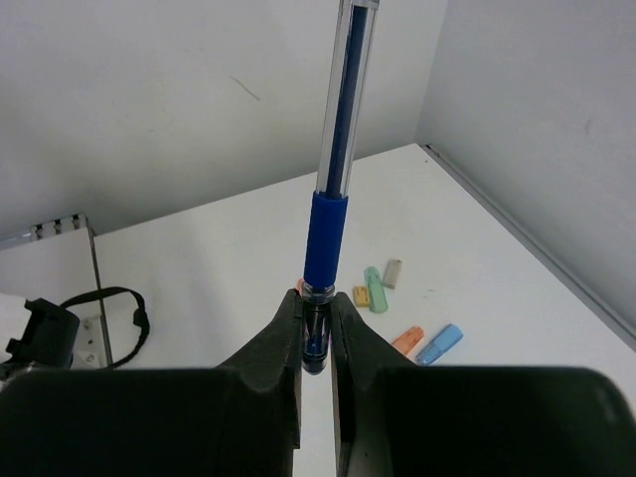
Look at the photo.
- Depth-wise, which is further back, the spot at <186, 139> or the spot at <159, 76>?
= spot at <186, 139>
- Work out how far the spot at <434, 82> is from the spot at <225, 352>. I need it in inches. No need to be exact. Leave out the unit.
= 29
- Compute the depth of the spot at <376, 136> in camera coordinates. I need it in inches. No need to be exact. Leave out the unit.
= 38
- What is the Euclidean distance between the spot at <159, 76> and the spot at <465, 228> in inches? No need to be exact. Leave out the unit.
= 24
- Work out how far the spot at <465, 228> is from the camera's viewpoint. I need it in inches. No need to be exact. Leave out the unit.
= 29
